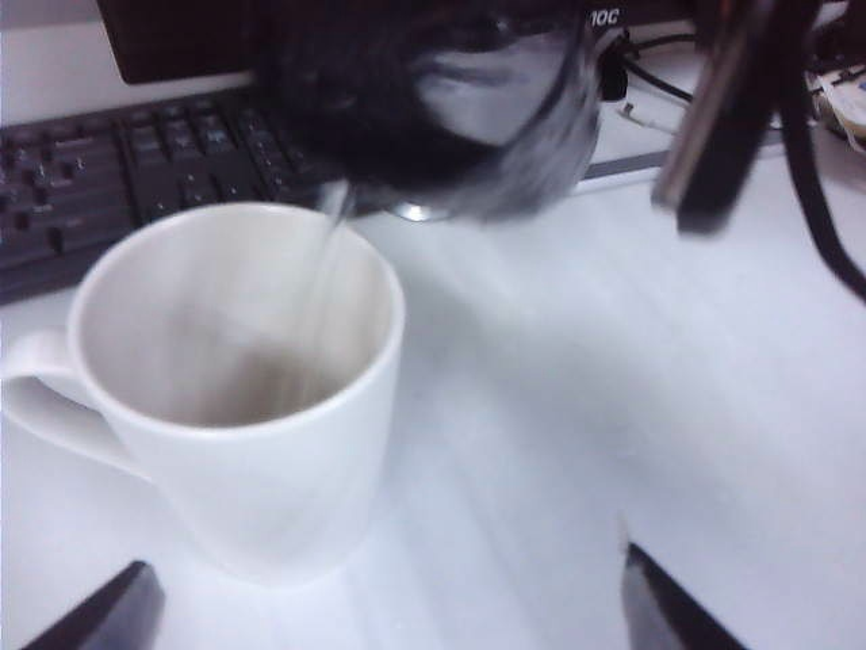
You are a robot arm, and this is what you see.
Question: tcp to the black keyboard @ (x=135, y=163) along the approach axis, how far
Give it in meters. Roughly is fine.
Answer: 0.27

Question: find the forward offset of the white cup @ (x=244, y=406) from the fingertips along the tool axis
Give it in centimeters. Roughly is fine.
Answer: 13

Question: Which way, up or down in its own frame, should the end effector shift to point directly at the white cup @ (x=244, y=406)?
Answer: down

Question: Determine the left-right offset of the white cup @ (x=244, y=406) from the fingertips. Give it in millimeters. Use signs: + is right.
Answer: -68

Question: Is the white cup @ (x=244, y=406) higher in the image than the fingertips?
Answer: yes

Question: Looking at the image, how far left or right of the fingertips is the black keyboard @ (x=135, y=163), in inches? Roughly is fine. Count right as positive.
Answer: -6

